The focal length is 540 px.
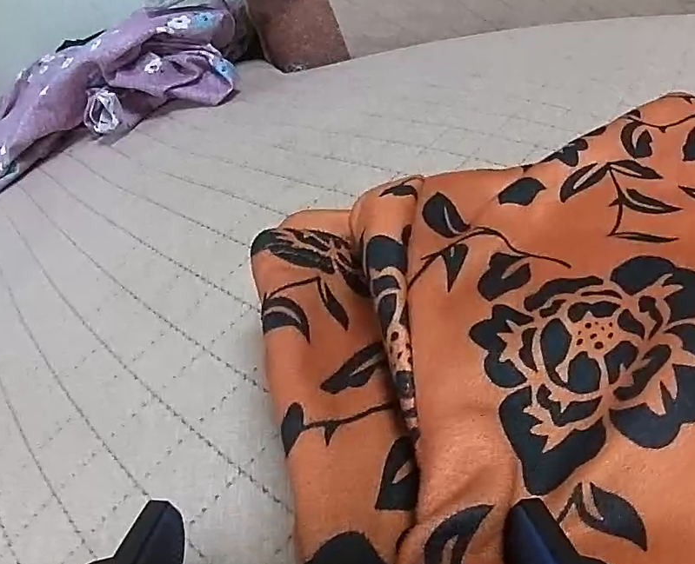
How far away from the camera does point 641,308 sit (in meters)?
0.136

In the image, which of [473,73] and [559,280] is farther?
[473,73]

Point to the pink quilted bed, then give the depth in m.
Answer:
(36, 336), 0.320 m

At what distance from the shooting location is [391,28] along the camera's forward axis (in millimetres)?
616

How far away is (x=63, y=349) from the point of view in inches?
11.68

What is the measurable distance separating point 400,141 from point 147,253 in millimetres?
196

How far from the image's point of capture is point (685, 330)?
12.2 centimetres

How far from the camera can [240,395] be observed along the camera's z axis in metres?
0.227

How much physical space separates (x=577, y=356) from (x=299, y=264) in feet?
0.314

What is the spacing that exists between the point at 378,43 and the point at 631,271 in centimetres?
56.5

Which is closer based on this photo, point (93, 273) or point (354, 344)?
point (354, 344)

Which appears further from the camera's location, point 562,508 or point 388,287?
point 388,287

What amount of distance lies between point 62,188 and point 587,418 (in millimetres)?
581

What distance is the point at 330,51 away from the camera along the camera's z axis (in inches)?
24.93

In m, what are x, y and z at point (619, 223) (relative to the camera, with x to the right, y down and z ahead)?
(0.097, -0.024, 0.174)

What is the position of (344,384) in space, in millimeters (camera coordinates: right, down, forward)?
(-1, 27, 139)

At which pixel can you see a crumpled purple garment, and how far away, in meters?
(104,91), 0.550 meters

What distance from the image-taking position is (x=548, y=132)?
1.138 feet

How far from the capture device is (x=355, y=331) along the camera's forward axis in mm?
157
